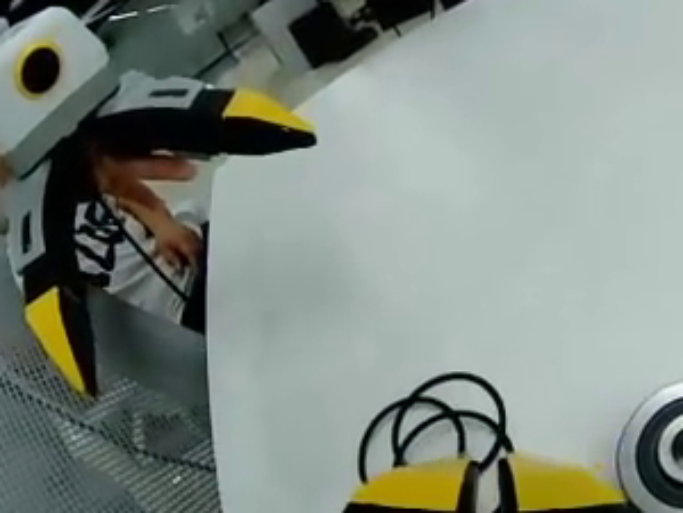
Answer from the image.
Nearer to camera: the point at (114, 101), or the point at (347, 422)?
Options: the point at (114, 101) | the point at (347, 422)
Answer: the point at (347, 422)
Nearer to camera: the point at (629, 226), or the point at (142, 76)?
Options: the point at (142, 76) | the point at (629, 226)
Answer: the point at (629, 226)
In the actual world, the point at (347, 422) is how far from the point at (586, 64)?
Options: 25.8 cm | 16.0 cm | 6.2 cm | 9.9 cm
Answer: 25.8 cm
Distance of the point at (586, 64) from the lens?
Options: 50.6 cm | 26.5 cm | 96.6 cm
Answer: 26.5 cm
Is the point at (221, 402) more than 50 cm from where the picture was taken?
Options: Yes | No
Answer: No
